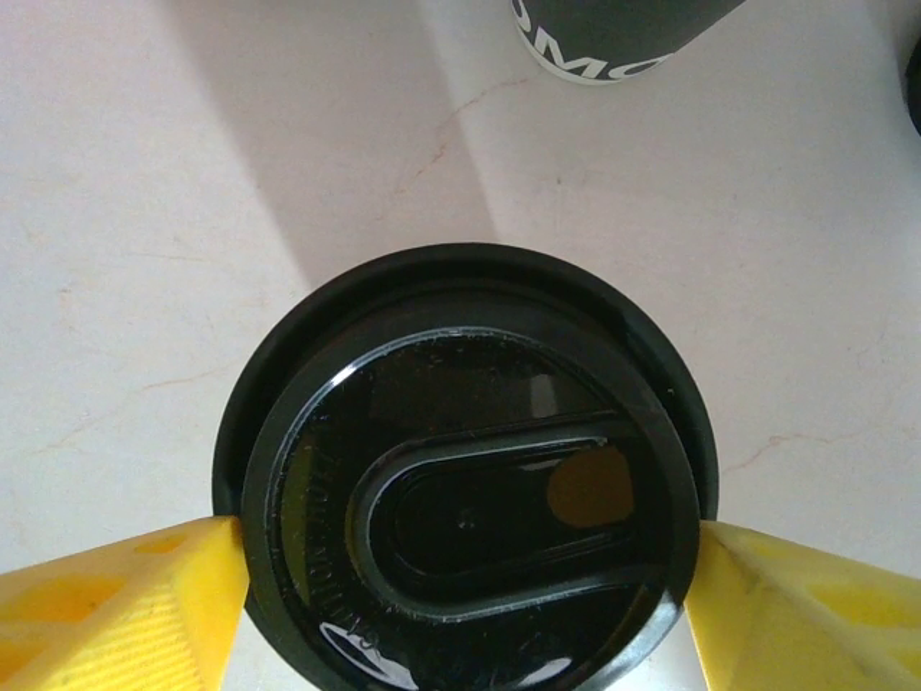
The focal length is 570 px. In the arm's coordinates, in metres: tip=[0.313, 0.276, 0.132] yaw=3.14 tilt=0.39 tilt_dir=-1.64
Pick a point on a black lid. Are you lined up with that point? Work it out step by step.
Black lid: at (465, 459)
Where the gripper would land: (465, 547)
Offset right in the image ≈ -0.001 m
Offset up in the image ≈ 0.017 m
Image right, in the arm's axes = (cos(yaw), sin(yaw)) = (cos(3.14), sin(3.14)) = (-1.000, 0.002)
Image up, in the arm's axes = (-sin(yaw), cos(yaw)) = (-0.002, -1.000)
Move = offset right × image right + offset up × image up = -0.001 × (-1.000, 0.002) + 0.017 × (-0.002, -1.000) = (0.001, -0.017) m
New position = tip + move = (0.313, 0.276) + (0.001, -0.017) = (0.314, 0.259) m
Length of the move = √(0.001² + (-0.017)²) = 0.017 m
Lined up (within 0.02 m)? 0.017 < 0.02, so yes
